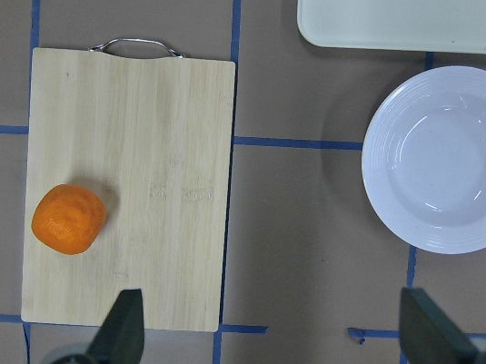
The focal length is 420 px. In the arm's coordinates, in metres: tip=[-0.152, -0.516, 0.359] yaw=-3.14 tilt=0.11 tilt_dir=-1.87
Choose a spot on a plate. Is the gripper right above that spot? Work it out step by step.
Plate: at (441, 155)
Where the gripper would land: (237, 193)
Error right in the picture ≈ 0.254 m
Error up in the picture ≈ 0.043 m
Picture right, in the arm's axes = (cos(yaw), sin(yaw)) = (cos(-3.14), sin(-3.14)) = (-1.000, -0.002)
Picture up, in the arm's axes = (-sin(yaw), cos(yaw)) = (0.002, -1.000)
Move = error right × picture right + error up × picture up = 0.254 × (-1.000, -0.002) + 0.043 × (0.002, -1.000) = (-0.254, -0.044) m
New position = tip + move = (-0.152, -0.516) + (-0.254, -0.044) = (-0.406, -0.560) m
Length of the move = √((-0.254)² + (-0.044)²) = 0.258 m
Lined up (within 0.02 m)? 0.258 ≥ 0.02, so no
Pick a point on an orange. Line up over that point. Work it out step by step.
Orange: at (67, 223)
Where the gripper would land: (237, 193)
Error right in the picture ≈ -0.182 m
Error up in the picture ≈ -0.019 m
Picture right, in the arm's axes = (cos(yaw), sin(yaw)) = (cos(-3.14), sin(-3.14)) = (-1.000, -0.002)
Picture up, in the arm's axes = (-sin(yaw), cos(yaw)) = (0.002, -1.000)
Move = error right × picture right + error up × picture up = -0.182 × (-1.000, -0.002) + (-0.019) × (0.002, -1.000) = (0.182, 0.019) m
New position = tip + move = (-0.152, -0.516) + (0.182, 0.019) = (0.030, -0.497) m
Length of the move = √(0.182² + 0.019²) = 0.183 m
Lined up to begin with (within 0.02 m)? 0.183 ≥ 0.02, so no
